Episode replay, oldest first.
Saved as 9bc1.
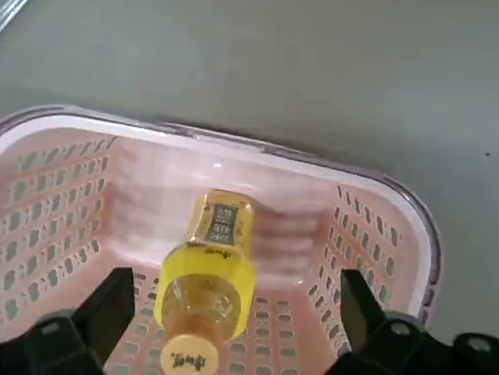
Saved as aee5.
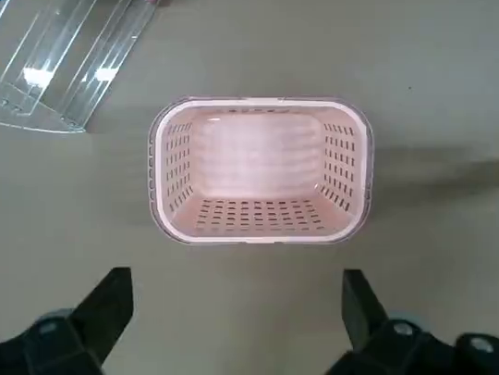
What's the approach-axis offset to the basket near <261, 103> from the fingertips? roughly 33.2 cm
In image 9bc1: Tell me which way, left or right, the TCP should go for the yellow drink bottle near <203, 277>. left
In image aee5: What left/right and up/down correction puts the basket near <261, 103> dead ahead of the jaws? right by 0.7 cm, then up by 8.1 cm
